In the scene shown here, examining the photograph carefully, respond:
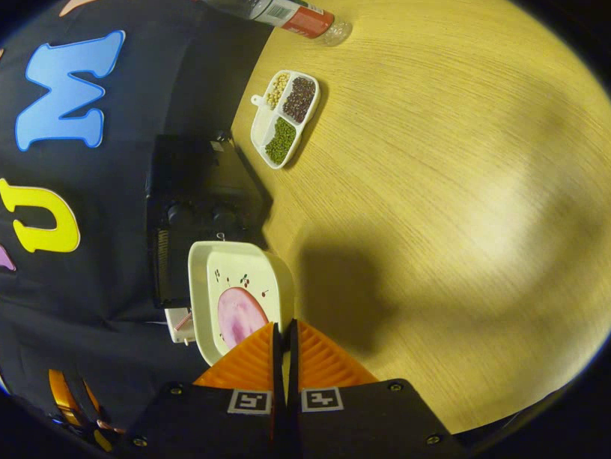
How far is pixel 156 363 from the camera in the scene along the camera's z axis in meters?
0.78

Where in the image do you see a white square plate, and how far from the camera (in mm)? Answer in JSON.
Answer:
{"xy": [238, 272], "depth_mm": 182}

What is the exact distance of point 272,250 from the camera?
0.38 metres

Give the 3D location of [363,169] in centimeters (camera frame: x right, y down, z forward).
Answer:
(5.9, -6.6, 22.7)

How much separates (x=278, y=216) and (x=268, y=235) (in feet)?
0.17

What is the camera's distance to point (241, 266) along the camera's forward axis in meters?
0.18

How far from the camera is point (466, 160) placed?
0.464 feet

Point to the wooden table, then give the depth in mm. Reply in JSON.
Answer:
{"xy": [451, 174], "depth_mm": 154}

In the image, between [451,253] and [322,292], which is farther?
[322,292]

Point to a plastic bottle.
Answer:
(272, 9)

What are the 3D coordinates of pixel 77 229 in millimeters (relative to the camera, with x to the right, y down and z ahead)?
(-683, 7, 473)

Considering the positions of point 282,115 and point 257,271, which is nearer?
point 257,271

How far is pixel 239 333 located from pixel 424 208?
191 mm

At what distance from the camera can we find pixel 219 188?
1.045 feet

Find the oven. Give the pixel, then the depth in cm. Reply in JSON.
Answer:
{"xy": [198, 204], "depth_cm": 30.2}

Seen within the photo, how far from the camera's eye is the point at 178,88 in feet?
1.25

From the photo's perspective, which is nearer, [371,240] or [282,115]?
[371,240]

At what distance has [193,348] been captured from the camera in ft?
2.85

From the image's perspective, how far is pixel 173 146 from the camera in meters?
0.36

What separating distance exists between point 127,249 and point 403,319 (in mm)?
791

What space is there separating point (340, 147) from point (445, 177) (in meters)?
0.13
